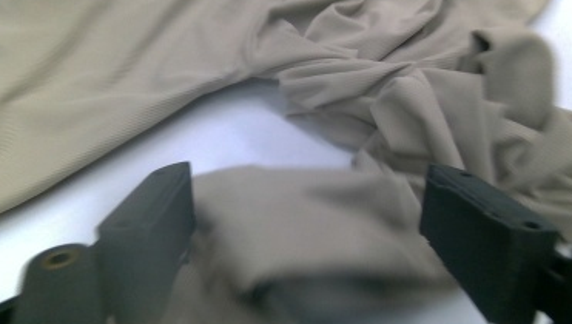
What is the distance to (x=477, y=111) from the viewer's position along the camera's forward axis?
4.77 inches

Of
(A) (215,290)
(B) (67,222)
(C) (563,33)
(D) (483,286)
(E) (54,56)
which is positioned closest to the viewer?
(D) (483,286)

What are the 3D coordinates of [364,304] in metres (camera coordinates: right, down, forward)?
(0.026, 0.047, 0.111)

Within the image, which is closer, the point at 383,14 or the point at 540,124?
the point at 540,124

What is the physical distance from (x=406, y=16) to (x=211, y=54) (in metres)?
0.131

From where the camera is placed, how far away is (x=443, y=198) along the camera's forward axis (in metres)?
0.084

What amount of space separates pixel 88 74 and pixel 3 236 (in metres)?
0.095

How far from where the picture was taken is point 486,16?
0.773ft

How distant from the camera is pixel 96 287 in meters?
0.054

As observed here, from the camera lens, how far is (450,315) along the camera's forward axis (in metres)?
0.116

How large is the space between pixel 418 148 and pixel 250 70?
0.350ft

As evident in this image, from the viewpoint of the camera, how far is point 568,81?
0.683 ft

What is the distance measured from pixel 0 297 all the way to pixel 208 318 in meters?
0.086

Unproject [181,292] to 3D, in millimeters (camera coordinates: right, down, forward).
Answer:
(-33, 41, 105)

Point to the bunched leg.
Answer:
(444,107)

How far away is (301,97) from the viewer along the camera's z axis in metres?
0.177

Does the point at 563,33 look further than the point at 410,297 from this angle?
Yes

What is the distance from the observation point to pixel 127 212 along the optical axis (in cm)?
6.9
